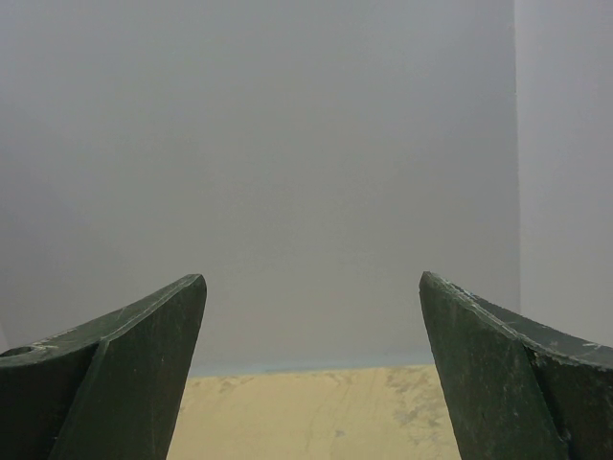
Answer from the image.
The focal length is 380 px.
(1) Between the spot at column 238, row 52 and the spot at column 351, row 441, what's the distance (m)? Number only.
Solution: 0.704
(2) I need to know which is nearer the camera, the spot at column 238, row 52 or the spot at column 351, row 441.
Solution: spot at column 351, row 441
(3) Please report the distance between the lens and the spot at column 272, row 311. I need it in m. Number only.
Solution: 0.819
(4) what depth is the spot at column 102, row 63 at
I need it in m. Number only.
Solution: 0.727
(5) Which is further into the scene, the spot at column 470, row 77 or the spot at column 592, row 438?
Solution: spot at column 470, row 77
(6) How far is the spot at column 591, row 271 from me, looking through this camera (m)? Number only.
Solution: 0.504
